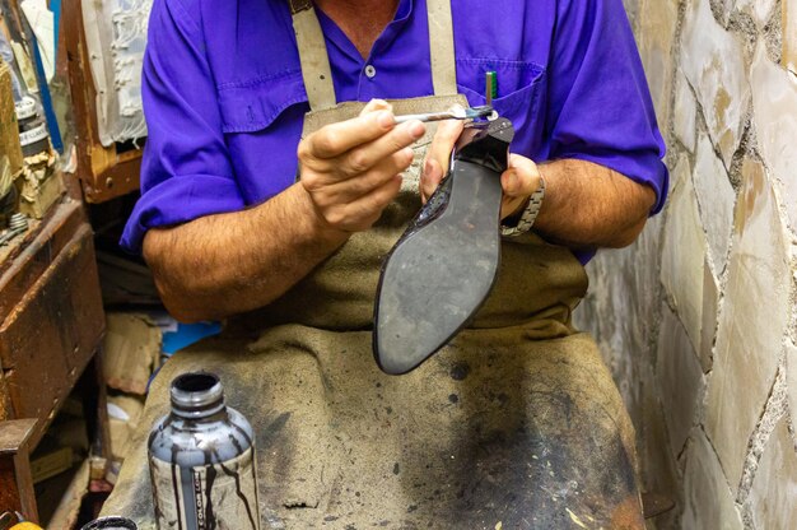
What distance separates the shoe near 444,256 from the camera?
Seen from the camera, the shoe near 444,256 lies at a depth of 4.3 feet.

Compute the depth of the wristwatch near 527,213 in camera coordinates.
The camera is separated from the wristwatch near 527,213 by 4.9 feet.

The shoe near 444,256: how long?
The span of the shoe near 444,256 along its longest direction is 0.8 feet.

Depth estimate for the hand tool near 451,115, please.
The image puts the hand tool near 451,115 at a depth of 4.7 feet.

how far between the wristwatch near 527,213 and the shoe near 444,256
The Euclidean distance from the wristwatch near 527,213 to the shoe near 444,256 measures 0.6 feet.

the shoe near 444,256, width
Width-wise, the shoe near 444,256 comes in at 0.3 feet.

